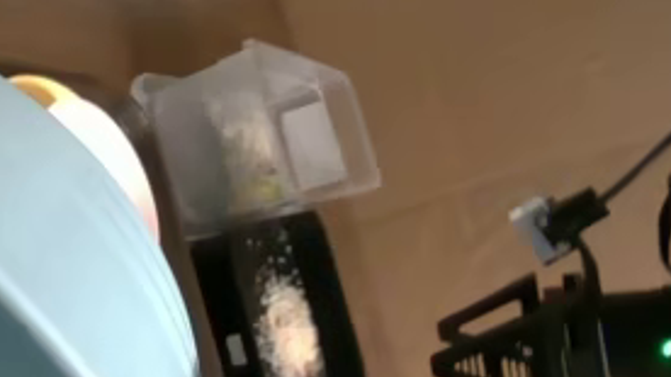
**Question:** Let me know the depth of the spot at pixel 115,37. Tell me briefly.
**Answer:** Depth: 0.616m.

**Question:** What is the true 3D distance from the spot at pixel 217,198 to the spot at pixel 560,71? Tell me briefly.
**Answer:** Roughly 0.582m in a straight line.

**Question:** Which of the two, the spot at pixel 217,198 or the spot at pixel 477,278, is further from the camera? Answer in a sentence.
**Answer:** The more distant is the spot at pixel 477,278.

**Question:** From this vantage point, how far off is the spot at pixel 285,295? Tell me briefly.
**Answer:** 0.806m from the camera.

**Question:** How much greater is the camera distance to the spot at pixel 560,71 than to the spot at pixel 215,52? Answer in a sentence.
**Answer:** It's 0.238m deeper.

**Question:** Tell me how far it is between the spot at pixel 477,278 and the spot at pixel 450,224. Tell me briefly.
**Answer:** roughly 0.078m

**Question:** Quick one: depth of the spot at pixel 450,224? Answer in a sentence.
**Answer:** The spot at pixel 450,224 sits about 1.122m away.

